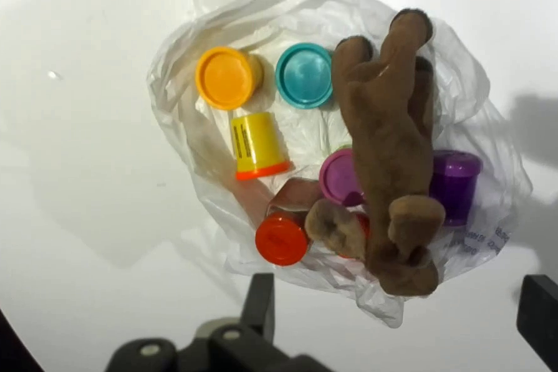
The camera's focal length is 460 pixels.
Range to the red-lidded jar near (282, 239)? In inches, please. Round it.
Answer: Approximately 15 inches
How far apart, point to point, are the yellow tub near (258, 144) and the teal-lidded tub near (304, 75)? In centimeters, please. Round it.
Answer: Approximately 8 centimeters
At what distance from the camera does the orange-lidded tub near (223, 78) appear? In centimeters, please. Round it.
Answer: Approximately 39 centimeters
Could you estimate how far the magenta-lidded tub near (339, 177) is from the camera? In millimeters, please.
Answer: Approximately 398 millimeters
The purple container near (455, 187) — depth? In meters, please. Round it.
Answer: Approximately 0.40 meters
